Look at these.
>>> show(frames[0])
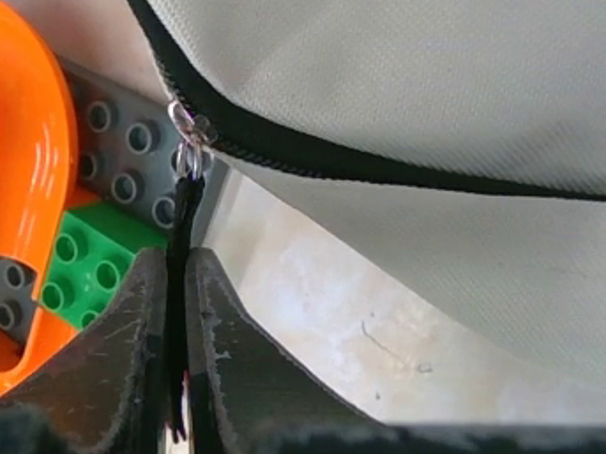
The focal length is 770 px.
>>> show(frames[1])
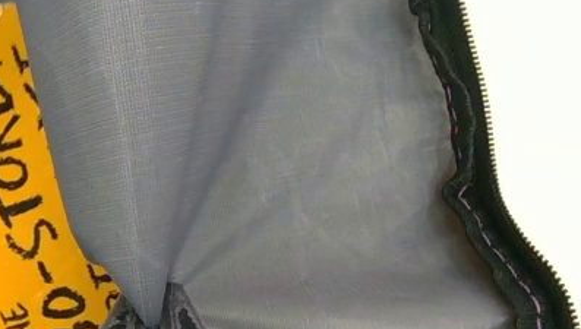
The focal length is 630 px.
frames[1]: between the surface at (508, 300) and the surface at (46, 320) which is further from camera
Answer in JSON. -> {"result": "surface at (508, 300)"}
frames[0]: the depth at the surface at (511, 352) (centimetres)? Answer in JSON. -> {"result_cm": 19}
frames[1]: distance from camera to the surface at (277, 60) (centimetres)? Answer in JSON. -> {"result_cm": 25}
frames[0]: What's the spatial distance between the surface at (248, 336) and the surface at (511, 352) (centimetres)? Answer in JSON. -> {"result_cm": 11}
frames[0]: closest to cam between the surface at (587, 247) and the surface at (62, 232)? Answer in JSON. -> {"result": "surface at (587, 247)"}
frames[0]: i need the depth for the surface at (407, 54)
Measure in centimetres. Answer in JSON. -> {"result_cm": 17}
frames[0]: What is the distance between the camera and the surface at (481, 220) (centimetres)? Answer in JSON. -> {"result_cm": 18}
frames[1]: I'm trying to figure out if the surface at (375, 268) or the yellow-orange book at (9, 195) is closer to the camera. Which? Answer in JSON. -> {"result": "yellow-orange book at (9, 195)"}
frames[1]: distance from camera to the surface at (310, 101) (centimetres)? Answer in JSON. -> {"result_cm": 26}
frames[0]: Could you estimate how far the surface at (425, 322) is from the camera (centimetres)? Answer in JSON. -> {"result_cm": 20}
